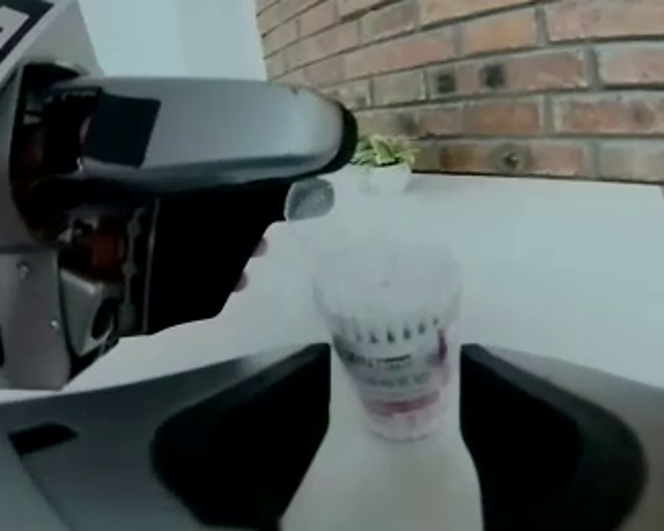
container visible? yes
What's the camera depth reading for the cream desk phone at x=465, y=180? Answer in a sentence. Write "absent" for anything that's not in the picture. absent
